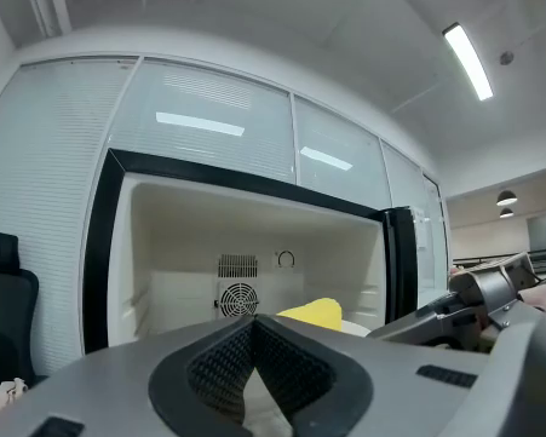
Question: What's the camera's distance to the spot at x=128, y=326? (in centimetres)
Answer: 12.1 cm

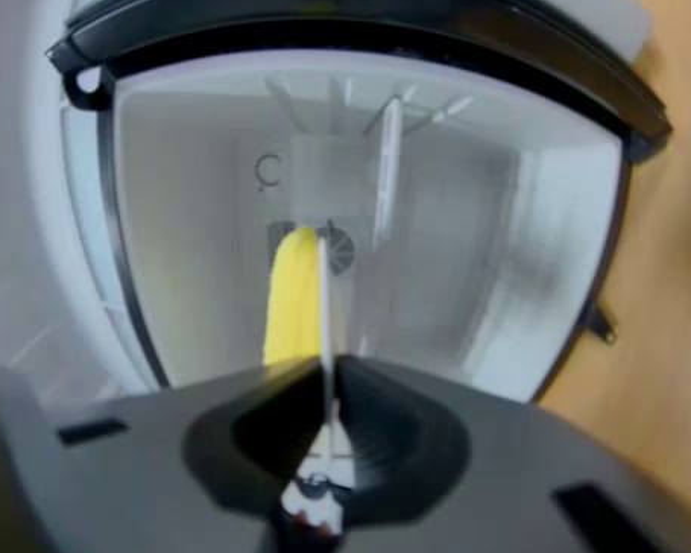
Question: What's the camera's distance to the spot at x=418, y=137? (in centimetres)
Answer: 24.5 cm

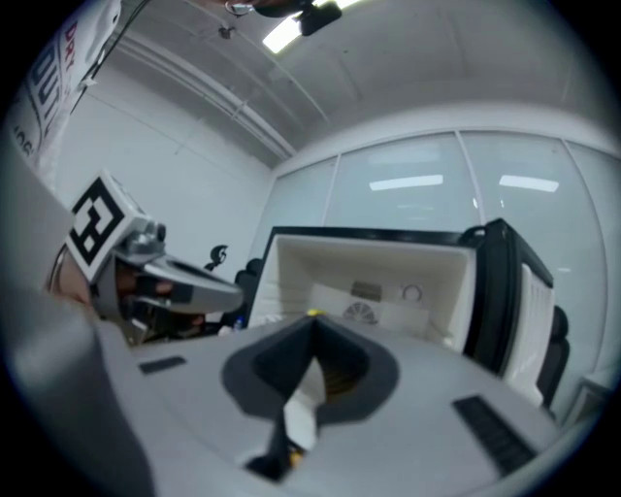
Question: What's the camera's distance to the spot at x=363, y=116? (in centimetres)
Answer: 130.8 cm

